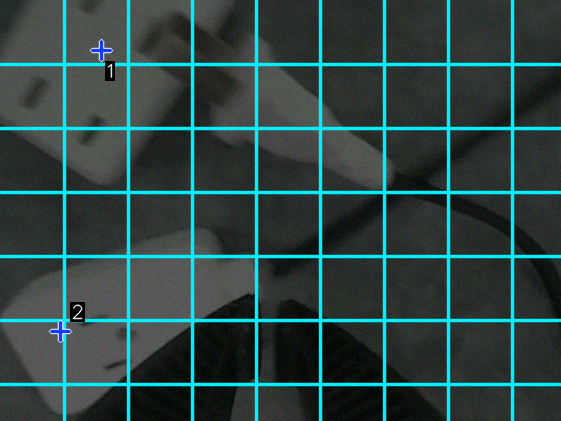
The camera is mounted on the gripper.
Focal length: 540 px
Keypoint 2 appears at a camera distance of 12.2 cm.
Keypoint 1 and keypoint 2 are 6.1 cm apart.
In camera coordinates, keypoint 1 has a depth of 10.8 cm.
